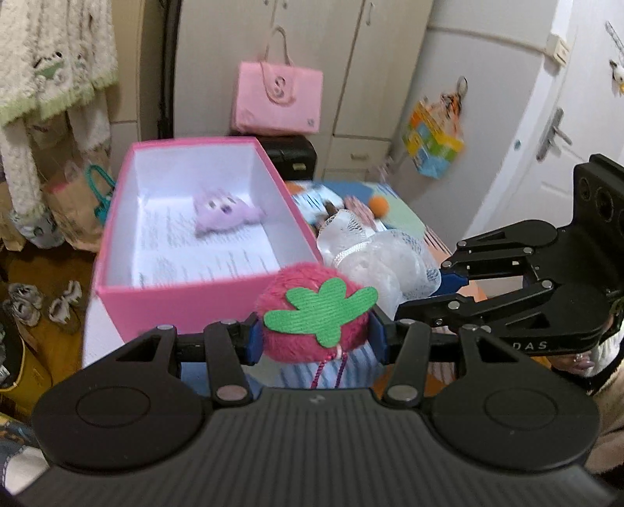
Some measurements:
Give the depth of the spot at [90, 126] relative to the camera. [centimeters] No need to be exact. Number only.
83
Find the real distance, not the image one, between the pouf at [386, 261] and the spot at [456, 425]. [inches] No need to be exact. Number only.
5
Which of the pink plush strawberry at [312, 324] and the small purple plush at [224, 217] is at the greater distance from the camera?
small purple plush
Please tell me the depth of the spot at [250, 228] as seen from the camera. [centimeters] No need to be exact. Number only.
43
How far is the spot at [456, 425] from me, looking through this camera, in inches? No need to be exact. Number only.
2
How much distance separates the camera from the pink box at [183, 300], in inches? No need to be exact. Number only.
8
